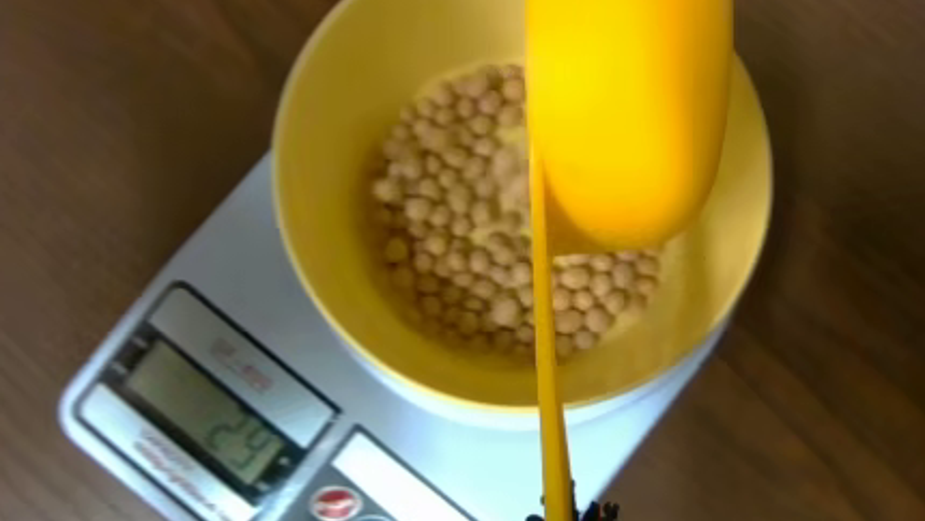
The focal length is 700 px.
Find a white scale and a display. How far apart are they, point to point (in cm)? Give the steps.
White scale: pixel (347, 487), depth ≈ 21.7 cm
Display: pixel (171, 384), depth ≈ 21.7 cm
Difference in the image plane ≈ 6.4 cm
Depth difference = 21.7 - 21.7 = 0.0 cm
Straight-line distance = sqrt(difference in the image plane^2 + depth difference^2) = sqrt(6.4^2 + 0.0^2) = 6.4 cm
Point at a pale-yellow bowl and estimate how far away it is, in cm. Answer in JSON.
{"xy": [422, 24], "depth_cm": 18.5}
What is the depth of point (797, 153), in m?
0.261
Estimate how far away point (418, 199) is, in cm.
20.2
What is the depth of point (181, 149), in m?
0.245
